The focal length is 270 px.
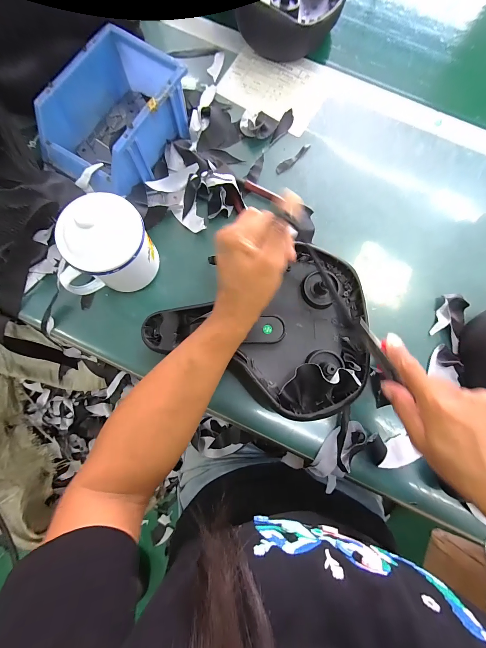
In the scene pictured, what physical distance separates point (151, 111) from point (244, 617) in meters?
0.448

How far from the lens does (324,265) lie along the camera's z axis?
307 millimetres

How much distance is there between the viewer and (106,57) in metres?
0.350

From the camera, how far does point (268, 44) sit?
41.6cm

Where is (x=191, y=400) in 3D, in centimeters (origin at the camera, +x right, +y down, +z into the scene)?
(-4.7, 7.0, 24.8)

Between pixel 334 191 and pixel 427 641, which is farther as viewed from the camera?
pixel 334 191

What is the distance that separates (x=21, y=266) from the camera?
1.108 ft

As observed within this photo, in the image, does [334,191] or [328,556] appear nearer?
[328,556]

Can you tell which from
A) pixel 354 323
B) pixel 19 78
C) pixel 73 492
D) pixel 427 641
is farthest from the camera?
pixel 19 78

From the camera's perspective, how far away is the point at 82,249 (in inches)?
10.53

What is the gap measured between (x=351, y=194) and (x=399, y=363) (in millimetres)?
264

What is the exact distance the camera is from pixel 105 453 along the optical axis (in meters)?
0.232

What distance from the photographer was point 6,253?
13.12 inches

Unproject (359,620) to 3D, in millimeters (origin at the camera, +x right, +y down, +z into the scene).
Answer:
(67, 170, 155)

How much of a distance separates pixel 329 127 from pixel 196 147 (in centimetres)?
20.2

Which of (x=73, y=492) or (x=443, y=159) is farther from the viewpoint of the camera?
(x=443, y=159)

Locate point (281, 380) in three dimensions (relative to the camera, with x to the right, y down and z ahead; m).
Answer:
(0.041, 0.060, 0.288)

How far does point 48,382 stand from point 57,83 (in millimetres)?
610

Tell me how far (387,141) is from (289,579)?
1.742 feet

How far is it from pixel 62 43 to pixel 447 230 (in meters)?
0.606

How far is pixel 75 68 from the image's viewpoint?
32.7 centimetres

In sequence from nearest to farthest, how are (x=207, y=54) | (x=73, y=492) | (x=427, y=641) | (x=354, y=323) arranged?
(x=427, y=641)
(x=73, y=492)
(x=354, y=323)
(x=207, y=54)

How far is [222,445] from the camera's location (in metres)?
0.434
